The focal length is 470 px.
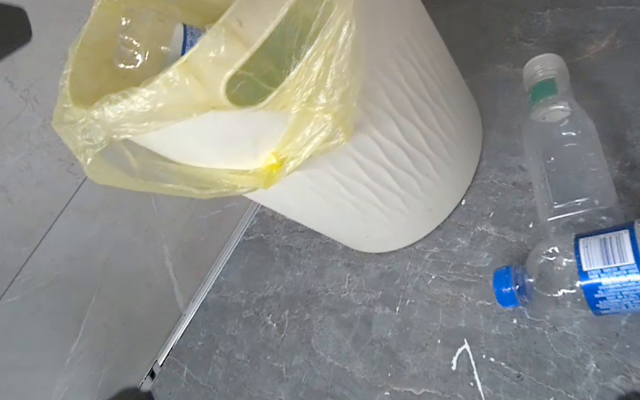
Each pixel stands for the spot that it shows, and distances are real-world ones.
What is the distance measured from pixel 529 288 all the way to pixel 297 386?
0.841ft

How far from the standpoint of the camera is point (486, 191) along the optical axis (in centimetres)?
44.6

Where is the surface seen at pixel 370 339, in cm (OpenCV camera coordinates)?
(5.2, 12.4, 47.2)

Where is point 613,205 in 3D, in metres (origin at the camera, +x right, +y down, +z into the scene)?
(0.215, 0.004, 0.321)

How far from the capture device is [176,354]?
25.67 inches

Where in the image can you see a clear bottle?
(566, 151)

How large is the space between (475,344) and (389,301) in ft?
0.322

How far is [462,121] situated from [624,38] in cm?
17.7

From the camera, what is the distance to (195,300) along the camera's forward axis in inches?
27.43

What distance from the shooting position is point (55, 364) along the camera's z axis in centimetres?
67.8

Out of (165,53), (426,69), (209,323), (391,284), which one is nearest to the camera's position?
(426,69)

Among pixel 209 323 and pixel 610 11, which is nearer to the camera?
pixel 610 11

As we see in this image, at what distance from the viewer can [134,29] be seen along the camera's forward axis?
1.378 feet

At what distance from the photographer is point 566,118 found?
358 millimetres

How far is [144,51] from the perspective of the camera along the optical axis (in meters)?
0.410

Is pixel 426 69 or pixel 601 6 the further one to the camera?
pixel 601 6

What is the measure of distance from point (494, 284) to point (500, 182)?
4.26 inches

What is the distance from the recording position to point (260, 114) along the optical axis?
0.302m
